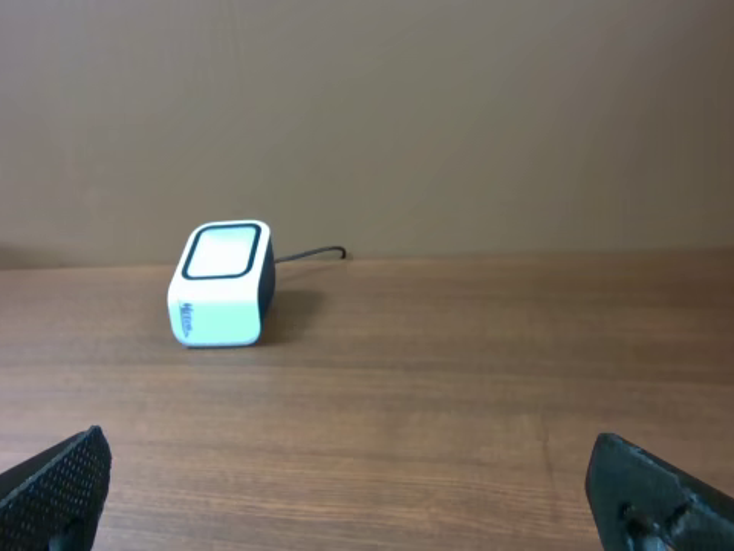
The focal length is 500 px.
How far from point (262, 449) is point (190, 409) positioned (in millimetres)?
83

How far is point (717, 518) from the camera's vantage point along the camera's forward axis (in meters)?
0.07

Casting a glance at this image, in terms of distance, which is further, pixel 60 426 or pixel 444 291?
pixel 444 291

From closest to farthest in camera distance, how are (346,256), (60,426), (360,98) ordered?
(60,426), (360,98), (346,256)

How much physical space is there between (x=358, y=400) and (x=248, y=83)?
1.268ft

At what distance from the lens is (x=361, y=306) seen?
0.53m

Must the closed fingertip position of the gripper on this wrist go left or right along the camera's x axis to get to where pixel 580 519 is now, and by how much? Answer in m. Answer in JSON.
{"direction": "right", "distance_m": 0.126}

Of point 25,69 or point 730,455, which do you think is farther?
point 25,69

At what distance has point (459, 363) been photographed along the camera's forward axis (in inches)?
16.89

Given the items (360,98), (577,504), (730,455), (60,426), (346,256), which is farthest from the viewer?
(346,256)

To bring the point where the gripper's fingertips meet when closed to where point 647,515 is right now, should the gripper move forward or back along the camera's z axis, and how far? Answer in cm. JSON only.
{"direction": "back", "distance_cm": 1.7}

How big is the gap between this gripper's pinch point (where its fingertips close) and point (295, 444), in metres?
0.28

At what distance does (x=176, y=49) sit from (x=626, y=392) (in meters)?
0.57

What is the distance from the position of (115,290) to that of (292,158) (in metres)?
0.28

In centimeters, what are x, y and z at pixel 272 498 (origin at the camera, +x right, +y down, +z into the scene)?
(-6.1, 14.3, 31.5)

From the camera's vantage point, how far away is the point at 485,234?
0.62 meters

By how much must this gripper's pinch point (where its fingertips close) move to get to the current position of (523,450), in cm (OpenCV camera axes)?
(10.9, 8.3, 24.3)

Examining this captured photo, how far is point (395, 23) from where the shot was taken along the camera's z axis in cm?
52.3

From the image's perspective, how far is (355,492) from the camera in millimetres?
316

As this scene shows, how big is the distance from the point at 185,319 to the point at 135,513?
19.3cm

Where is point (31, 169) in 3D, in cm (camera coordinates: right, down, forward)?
(-45.2, -14.3, 64.6)

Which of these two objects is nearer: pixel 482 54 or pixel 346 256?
pixel 482 54

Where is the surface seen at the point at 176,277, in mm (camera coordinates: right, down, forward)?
(-188, 2, 481)

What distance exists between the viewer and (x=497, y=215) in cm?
60.4

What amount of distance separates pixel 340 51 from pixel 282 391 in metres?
0.37

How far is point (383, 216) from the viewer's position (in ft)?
2.04

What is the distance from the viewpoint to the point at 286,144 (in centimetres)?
59.3
